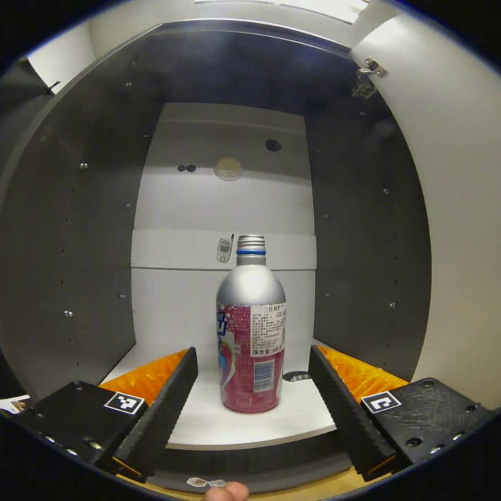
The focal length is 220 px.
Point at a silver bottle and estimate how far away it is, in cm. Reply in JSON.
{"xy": [250, 327], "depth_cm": 15.3}
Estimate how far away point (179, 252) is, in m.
0.350
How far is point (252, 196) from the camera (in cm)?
39.7
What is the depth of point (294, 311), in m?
0.392
